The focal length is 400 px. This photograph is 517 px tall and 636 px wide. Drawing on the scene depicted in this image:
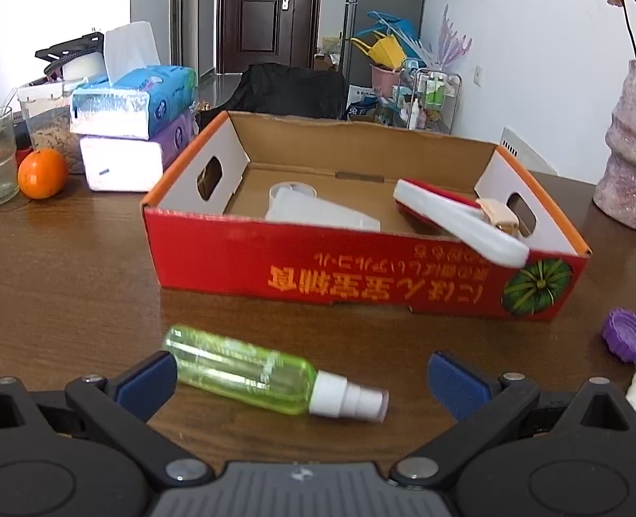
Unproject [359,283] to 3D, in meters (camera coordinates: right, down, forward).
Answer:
(0.028, 0.017, 0.268)

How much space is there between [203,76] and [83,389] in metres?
4.41

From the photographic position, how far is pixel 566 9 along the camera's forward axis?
874 millimetres

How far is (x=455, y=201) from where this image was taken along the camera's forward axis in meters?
0.30

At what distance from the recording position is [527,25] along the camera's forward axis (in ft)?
3.68

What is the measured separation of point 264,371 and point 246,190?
253 mm

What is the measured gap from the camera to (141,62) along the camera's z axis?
14.79 inches

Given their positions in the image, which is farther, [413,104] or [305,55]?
[305,55]

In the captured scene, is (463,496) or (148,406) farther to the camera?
(148,406)

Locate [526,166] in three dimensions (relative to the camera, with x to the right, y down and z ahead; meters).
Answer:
(0.715, -0.310, 1.191)

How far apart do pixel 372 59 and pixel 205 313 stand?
257.7 centimetres

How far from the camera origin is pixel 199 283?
0.913ft

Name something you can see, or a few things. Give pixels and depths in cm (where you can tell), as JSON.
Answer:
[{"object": "white boxy container", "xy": [322, 216]}, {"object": "white nozzle", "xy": [330, 395], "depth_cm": 19.7}, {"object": "dark brown wooden table", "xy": [31, 285], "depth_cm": 26.7}]

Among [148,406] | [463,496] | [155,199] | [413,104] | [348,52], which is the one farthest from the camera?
[348,52]

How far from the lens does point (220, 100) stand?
3.27m

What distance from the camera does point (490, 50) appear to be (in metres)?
1.46

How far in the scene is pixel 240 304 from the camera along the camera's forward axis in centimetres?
27.9

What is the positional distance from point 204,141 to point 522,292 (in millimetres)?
302
